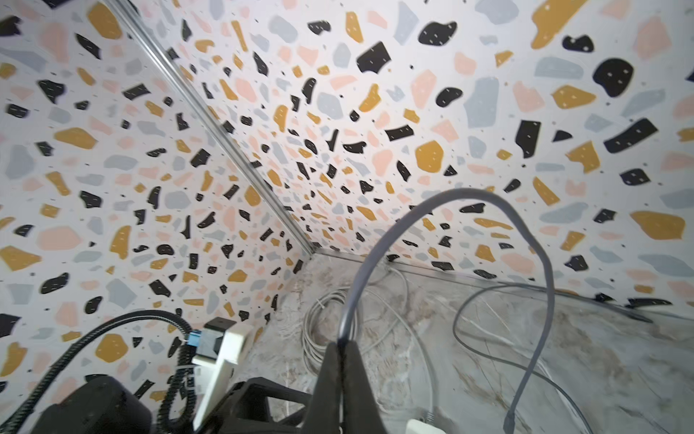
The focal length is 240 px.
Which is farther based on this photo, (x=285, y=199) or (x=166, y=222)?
(x=285, y=199)

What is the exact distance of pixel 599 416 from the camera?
37.7cm

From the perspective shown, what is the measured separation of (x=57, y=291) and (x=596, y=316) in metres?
1.082

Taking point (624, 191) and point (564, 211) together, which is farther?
point (564, 211)

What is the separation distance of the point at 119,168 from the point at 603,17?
87.6cm

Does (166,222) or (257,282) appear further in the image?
(257,282)

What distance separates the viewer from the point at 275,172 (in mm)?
754

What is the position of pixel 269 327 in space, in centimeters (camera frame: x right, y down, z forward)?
(-26.1, 34.1, 81.0)

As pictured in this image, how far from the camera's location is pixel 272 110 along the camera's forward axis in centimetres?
57.1

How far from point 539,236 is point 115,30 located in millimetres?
995

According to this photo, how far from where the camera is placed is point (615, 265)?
420mm

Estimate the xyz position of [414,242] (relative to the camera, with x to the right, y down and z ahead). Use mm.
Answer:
(181, 64, 661)

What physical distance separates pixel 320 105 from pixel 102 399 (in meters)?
0.486

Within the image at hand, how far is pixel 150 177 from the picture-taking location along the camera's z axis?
2.038ft

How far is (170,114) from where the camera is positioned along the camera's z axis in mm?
639

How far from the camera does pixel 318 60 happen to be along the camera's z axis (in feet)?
1.419

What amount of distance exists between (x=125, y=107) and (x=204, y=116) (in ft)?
0.551

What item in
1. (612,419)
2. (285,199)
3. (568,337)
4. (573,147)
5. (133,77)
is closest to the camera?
(573,147)

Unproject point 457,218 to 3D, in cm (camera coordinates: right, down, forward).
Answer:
(23.6, 0.3, 52.7)

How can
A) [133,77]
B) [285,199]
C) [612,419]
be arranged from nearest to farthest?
[612,419]
[133,77]
[285,199]

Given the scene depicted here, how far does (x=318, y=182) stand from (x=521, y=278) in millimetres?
532

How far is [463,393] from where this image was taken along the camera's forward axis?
1.530 ft

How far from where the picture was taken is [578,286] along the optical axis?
0.486 meters
